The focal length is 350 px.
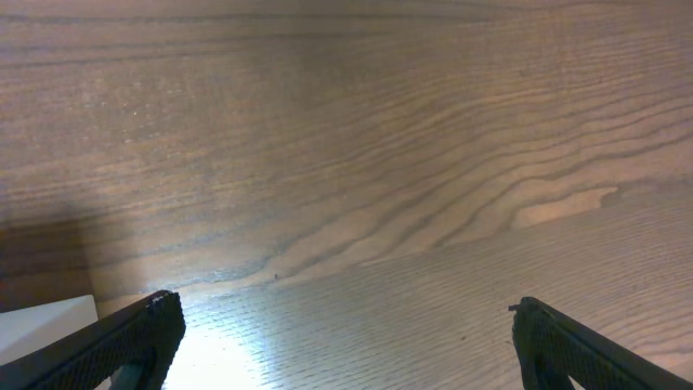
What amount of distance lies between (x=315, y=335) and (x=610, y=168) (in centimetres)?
32.6

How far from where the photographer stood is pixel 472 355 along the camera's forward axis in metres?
0.319

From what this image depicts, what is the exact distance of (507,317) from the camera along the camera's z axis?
0.326 metres

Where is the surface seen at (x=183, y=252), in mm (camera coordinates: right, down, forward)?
(-124, 46, 271)

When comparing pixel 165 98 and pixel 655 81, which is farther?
pixel 655 81

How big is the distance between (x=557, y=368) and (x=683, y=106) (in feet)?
1.434

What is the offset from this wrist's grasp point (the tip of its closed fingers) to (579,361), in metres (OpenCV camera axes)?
(0.047, -0.002, -0.026)

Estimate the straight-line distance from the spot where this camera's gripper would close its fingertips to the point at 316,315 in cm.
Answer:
20.8

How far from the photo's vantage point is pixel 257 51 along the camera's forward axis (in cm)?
27.9

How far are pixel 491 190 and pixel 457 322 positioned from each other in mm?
124

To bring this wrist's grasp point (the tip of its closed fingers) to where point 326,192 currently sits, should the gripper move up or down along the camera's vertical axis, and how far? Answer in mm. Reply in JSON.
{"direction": "up", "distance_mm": 36}

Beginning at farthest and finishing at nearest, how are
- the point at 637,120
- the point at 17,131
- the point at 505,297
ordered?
the point at 637,120
the point at 505,297
the point at 17,131

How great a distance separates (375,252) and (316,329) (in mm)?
80

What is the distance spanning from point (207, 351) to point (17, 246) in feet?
0.510

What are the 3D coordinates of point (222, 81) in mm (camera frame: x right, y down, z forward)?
(-95, -88, 275)

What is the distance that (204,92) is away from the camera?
0.272 meters

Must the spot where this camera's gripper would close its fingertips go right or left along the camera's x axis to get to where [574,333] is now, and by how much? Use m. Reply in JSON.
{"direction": "right", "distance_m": 0.048}

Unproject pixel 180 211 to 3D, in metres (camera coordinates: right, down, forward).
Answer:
(-0.126, 0.014, 0.270)

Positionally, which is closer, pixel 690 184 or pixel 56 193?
pixel 56 193

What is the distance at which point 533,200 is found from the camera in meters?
0.329

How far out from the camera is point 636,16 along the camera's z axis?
1.147 ft

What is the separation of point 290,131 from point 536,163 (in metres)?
0.230

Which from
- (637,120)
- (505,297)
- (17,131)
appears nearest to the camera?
(17,131)

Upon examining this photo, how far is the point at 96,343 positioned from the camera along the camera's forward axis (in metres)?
0.069

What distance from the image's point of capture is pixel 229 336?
27.8 cm

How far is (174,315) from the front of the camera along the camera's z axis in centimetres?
9.7

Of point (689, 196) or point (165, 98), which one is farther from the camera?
point (689, 196)
